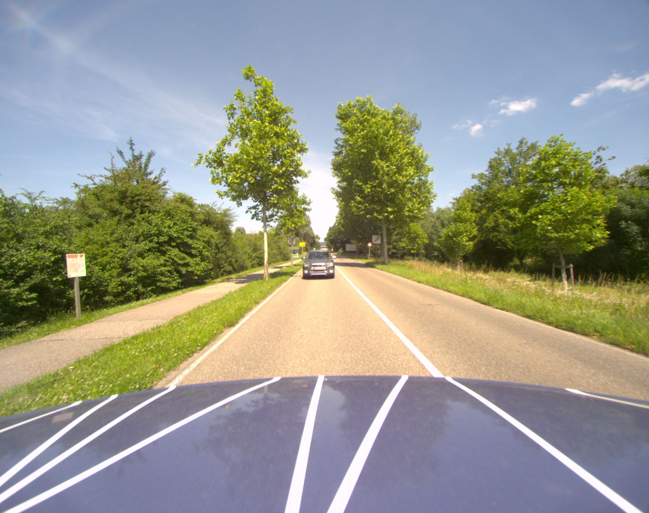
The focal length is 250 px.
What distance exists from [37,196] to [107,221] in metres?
3.34

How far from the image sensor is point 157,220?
38.5 feet

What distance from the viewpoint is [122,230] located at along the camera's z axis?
1035 centimetres

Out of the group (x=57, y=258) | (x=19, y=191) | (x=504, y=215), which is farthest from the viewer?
(x=504, y=215)

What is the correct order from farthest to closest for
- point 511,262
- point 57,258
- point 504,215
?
point 511,262 → point 504,215 → point 57,258

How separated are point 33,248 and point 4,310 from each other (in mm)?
1638

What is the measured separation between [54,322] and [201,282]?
6.38m

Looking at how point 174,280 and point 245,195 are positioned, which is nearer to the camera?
point 174,280

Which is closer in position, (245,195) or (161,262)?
(161,262)

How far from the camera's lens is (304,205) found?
23264mm

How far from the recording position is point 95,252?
8.65 meters

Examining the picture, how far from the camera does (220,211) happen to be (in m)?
19.6

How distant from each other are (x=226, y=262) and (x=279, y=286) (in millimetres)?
9284

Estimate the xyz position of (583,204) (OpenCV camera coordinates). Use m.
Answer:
(10.25, -2.04, 9.90)

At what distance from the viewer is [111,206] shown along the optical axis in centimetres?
1045

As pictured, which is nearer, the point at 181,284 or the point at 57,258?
the point at 57,258

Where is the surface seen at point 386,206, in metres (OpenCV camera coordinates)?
(5.22, -4.29, 21.11)

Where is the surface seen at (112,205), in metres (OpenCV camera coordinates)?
(-9.38, -2.26, 10.78)

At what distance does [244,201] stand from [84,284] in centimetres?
677

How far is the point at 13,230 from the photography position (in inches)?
259

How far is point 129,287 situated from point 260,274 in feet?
35.4

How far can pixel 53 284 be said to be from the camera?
252 inches

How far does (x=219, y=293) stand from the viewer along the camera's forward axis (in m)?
11.0
